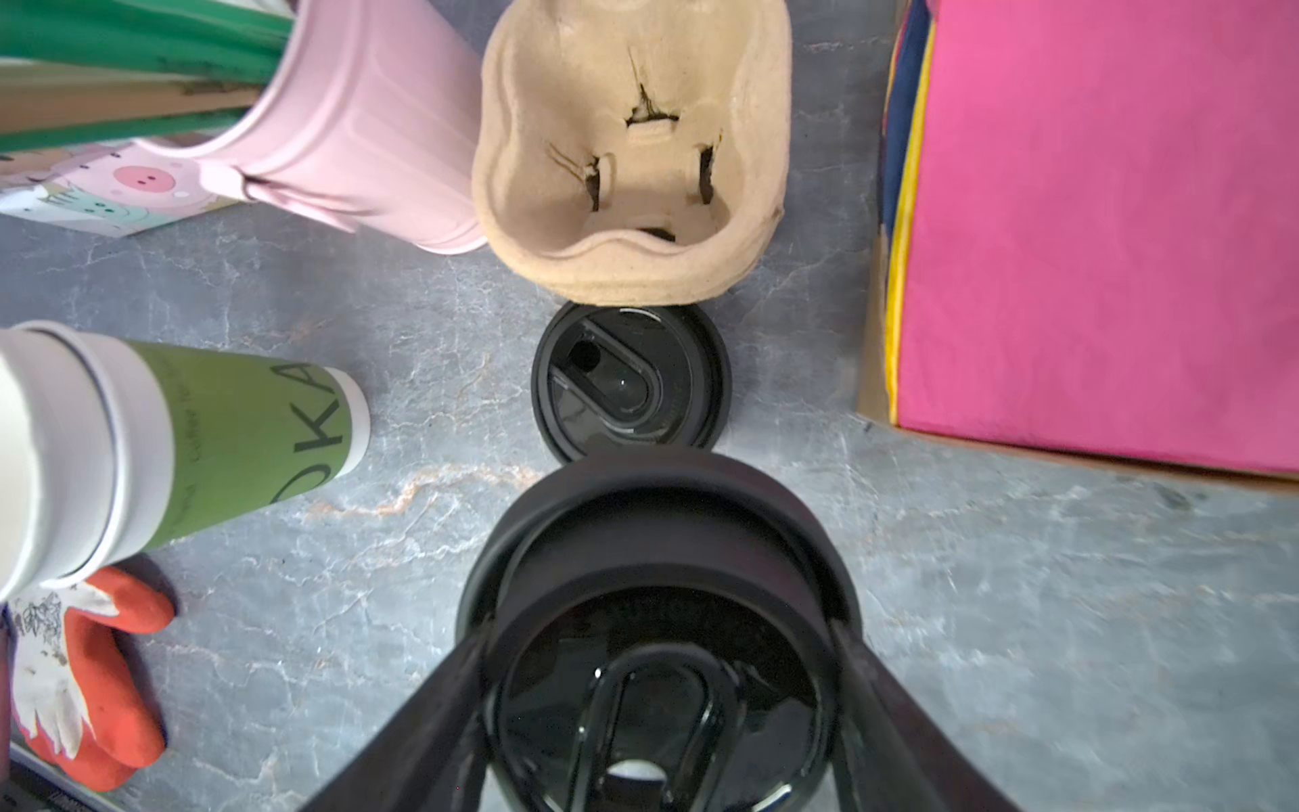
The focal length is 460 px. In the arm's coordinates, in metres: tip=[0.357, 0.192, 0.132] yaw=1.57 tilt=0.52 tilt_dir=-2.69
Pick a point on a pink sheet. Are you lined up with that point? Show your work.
Pink sheet: at (1103, 231)
Going straight down, the gripper lands at: (655, 655)
Offset right in the image ≈ 0.117 m
Offset up in the image ≈ 0.095 m
Image right, in the arm's axes = (cos(yaw), sin(yaw)) = (cos(1.57), sin(1.57)) = (0.001, 1.000)
Image up, in the arm's axes = (-sin(yaw), cos(yaw)) = (-1.000, 0.001)
Move = offset right × image right + offset up × image up = 0.117 × (0.001, 1.000) + 0.095 × (-1.000, 0.001) = (-0.095, 0.117) m
New position = tip + move = (0.357, 0.192) + (-0.095, 0.117) = (0.262, 0.309) m
Length of the move = √((-0.095)² + 0.117²) = 0.151 m
Lined up (within 0.02 m)? 0.151 ≥ 0.02, so no
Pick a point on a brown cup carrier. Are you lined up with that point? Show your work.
Brown cup carrier: at (632, 140)
Going straight down, the gripper lands at: (655, 655)
Offset right in the image ≈ -0.031 m
Offset up in the image ≈ 0.147 m
Image right, in the arm's axes = (cos(yaw), sin(yaw)) = (cos(1.57), sin(1.57)) = (0.001, 1.000)
Image up, in the arm's axes = (-sin(yaw), cos(yaw)) = (-1.000, 0.001)
Move = offset right × image right + offset up × image up = -0.031 × (0.001, 1.000) + 0.147 × (-1.000, 0.001) = (-0.147, -0.031) m
New position = tip + move = (0.357, 0.192) + (-0.147, -0.031) = (0.210, 0.161) m
Length of the move = √((-0.147)² + (-0.031)²) = 0.150 m
Lined up (within 0.02 m)? 0.150 ≥ 0.02, so no
